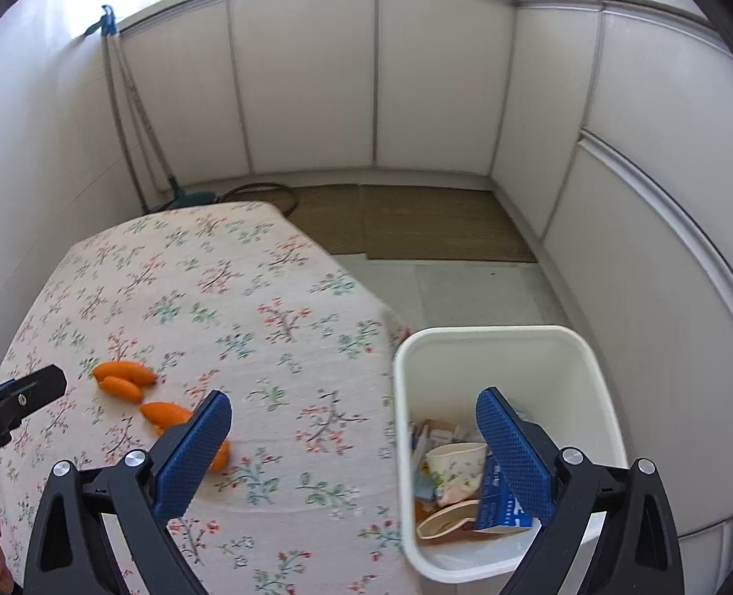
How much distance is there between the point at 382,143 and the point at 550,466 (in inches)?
37.77

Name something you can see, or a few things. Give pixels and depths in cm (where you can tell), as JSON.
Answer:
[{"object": "white trash bin", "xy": [484, 333], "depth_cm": 28.2}, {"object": "paper cup", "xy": [454, 464]}]

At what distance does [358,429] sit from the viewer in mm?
220

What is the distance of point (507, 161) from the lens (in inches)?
31.79

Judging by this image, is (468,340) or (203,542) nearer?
(203,542)

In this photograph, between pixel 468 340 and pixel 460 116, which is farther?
pixel 460 116

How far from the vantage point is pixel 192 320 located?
287mm

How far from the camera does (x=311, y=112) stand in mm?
771

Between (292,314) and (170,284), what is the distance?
167 millimetres

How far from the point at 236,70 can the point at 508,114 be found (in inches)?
31.93

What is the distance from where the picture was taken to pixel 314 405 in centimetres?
23.3

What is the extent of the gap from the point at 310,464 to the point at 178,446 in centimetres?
15.8

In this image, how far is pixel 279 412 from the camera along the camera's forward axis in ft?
0.744

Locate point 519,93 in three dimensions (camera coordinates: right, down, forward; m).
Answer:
(0.441, -0.584, 0.647)

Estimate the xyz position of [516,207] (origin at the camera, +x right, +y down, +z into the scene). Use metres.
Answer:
(0.444, -0.268, 0.804)

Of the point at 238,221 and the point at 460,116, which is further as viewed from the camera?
the point at 460,116

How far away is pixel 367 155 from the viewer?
2.943ft

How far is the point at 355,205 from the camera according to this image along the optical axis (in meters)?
0.916
